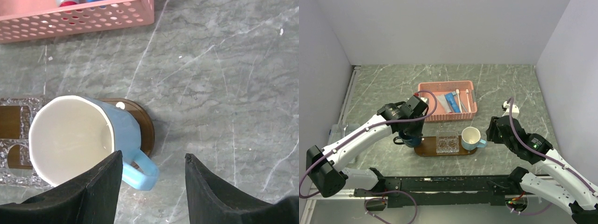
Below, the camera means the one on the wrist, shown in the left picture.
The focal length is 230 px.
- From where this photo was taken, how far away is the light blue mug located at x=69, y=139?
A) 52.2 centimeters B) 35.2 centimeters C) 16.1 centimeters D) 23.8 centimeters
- D
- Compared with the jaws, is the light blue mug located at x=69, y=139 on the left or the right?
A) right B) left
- B
